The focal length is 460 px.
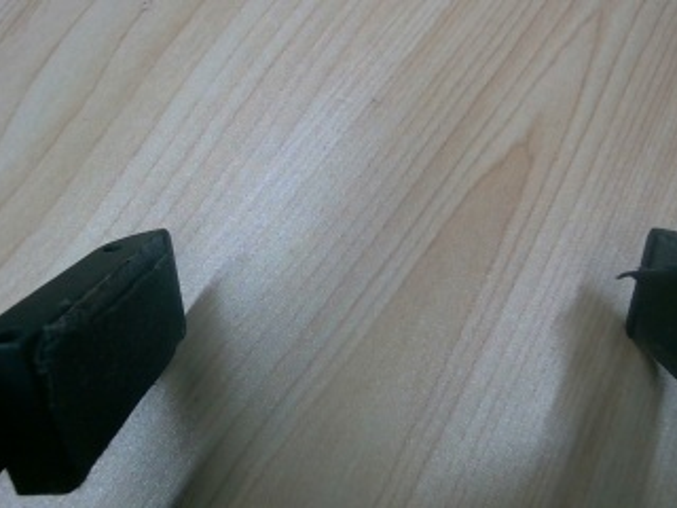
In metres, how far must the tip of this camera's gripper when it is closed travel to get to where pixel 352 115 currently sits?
0.05

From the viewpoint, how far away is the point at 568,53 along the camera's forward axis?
126 mm

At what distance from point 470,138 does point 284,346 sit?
0.224 ft

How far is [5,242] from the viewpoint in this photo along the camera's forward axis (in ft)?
0.36

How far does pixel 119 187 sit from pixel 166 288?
0.04 metres

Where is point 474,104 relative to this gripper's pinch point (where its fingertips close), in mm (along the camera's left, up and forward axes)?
(-18, 46, 7)

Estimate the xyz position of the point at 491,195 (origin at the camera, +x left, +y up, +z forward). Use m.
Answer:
(-0.037, 0.014, 0.107)

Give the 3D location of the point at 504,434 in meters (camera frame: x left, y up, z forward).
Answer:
(-0.032, -0.035, 0.087)

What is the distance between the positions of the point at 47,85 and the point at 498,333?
0.430 ft

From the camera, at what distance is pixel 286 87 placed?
12.3 centimetres

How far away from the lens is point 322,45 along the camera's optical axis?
0.13 metres

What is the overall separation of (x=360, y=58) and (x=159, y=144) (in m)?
0.06

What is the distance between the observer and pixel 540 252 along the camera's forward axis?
101 millimetres

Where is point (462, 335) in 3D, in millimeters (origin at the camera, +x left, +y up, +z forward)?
(-26, -17, 95)

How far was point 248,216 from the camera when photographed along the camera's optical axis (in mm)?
108

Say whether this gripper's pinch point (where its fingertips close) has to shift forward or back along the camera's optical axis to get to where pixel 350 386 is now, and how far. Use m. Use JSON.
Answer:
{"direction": "back", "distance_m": 0.019}

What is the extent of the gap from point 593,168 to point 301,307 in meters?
0.08

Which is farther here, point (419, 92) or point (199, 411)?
point (419, 92)

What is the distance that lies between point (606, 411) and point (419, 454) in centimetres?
3.8

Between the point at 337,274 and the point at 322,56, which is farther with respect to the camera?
the point at 322,56

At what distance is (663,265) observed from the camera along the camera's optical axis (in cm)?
7.6

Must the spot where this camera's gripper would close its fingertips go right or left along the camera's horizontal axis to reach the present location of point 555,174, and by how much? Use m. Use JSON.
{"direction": "right", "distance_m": 0.035}

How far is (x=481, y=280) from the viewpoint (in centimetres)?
9.9

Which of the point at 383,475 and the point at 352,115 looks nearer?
the point at 383,475

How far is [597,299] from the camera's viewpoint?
0.10 m
